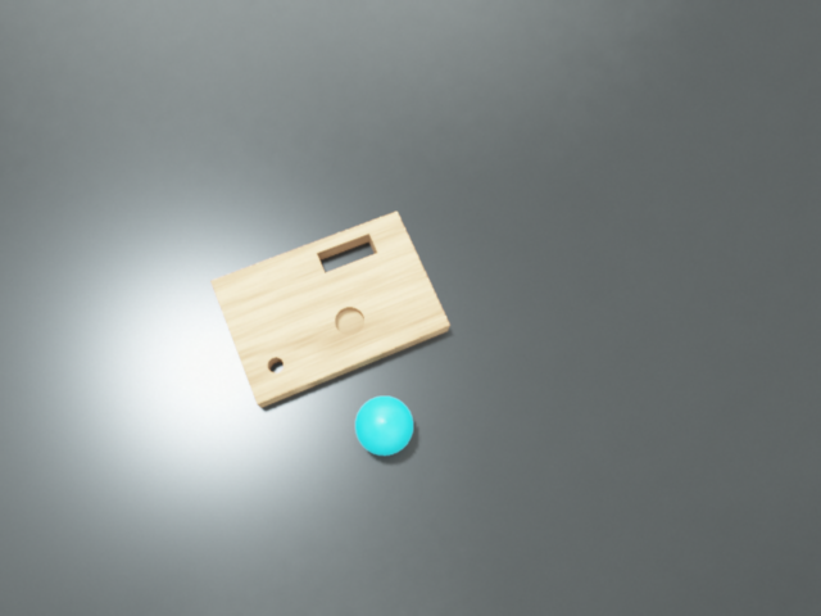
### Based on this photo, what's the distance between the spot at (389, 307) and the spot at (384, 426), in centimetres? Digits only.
6.9

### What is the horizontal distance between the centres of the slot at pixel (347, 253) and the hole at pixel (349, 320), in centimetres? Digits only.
3.9

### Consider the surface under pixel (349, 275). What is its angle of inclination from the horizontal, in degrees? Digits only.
0

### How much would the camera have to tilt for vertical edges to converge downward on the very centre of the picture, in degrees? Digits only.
17

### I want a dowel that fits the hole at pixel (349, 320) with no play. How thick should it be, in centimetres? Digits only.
1.6

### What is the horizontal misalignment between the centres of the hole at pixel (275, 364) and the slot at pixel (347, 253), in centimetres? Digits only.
7.4

